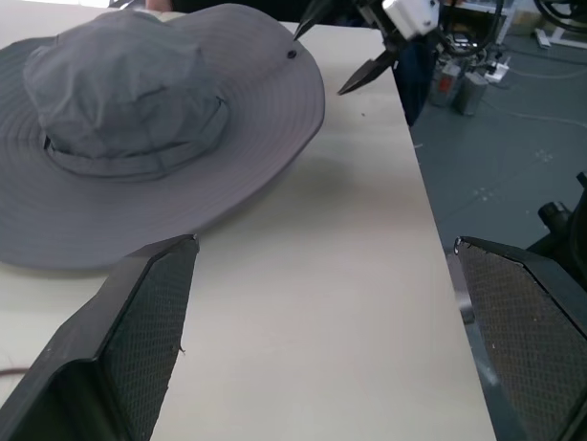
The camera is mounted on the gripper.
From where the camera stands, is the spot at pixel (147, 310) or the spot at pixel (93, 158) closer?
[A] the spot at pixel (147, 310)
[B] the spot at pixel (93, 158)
A

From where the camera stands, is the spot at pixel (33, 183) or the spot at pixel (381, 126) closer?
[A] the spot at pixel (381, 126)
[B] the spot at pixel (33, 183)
B

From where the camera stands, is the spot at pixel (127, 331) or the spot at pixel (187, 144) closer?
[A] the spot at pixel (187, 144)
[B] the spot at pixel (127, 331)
B

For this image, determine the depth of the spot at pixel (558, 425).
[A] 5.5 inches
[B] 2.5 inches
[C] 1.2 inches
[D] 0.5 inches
B

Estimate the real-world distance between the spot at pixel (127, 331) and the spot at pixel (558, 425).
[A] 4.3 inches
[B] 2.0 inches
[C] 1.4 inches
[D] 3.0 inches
D

